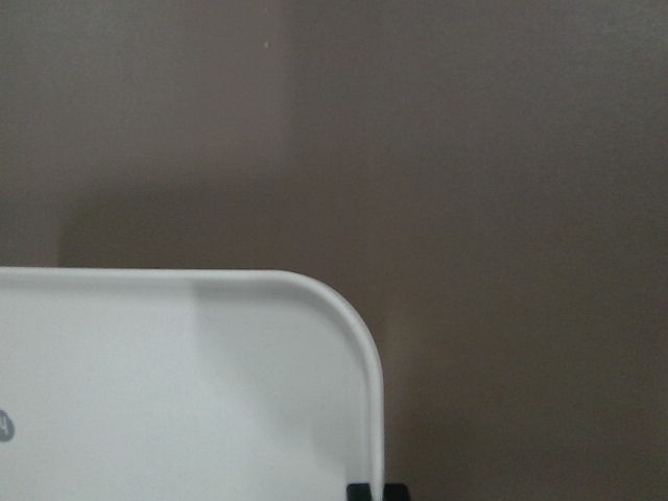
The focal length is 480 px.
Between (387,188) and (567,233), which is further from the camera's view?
(387,188)

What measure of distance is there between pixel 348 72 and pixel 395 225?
0.081 meters

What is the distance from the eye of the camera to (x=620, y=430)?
203 mm

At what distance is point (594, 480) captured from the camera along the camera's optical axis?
207 millimetres

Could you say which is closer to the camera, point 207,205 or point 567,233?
point 567,233

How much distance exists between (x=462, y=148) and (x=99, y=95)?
0.222m

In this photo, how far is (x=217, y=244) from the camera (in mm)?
269

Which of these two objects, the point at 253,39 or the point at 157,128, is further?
the point at 157,128

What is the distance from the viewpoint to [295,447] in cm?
21.5

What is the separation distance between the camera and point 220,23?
26.6 cm

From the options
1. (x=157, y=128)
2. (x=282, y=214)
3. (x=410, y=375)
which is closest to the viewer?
(x=410, y=375)

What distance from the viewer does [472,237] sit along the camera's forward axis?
223mm

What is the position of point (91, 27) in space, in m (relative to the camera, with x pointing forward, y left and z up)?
(0.297, 0.151, 0.137)

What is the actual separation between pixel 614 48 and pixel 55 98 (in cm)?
31.5

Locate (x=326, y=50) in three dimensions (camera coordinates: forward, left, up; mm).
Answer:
(245, 5, 101)

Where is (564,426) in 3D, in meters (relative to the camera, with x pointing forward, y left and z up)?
(0.211, -0.100, -0.078)

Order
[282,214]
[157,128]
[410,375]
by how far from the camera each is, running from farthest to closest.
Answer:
[157,128], [282,214], [410,375]

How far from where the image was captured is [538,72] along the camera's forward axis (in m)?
0.211

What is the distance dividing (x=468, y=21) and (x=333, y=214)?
0.109m

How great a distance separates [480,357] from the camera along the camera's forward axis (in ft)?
0.729

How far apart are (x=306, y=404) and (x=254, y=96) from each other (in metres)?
0.161

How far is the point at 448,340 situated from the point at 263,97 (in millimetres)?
157

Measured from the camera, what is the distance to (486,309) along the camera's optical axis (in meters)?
0.221
